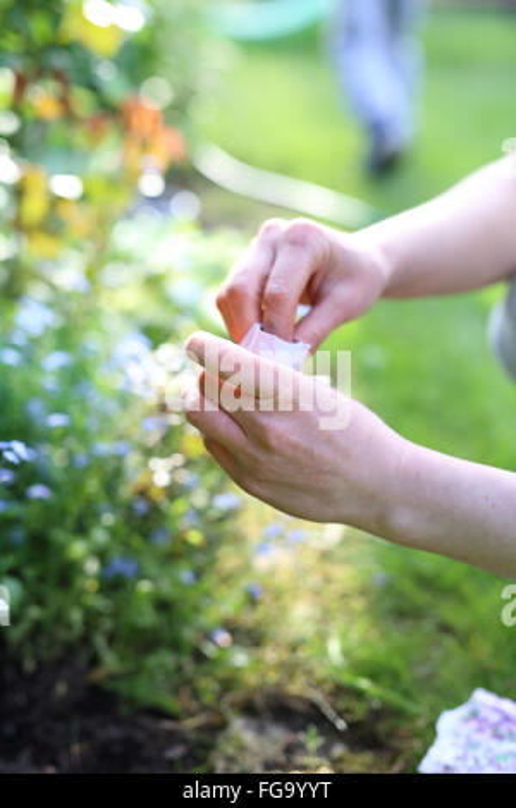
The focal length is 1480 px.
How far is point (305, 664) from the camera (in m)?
1.10
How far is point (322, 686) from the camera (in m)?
1.08
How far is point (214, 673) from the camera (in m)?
1.08
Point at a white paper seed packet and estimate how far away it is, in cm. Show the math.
Position in the image: (276, 348)
Edges: (245, 337), (305, 358)
Size in the image = sqrt((305 - 245)^2 + (358 - 337)^2) = 64 px
True size: about 3.8 cm
Depth = focal length * true size / size in the image = 1480 * 3.8 / 64 = 87.9 cm
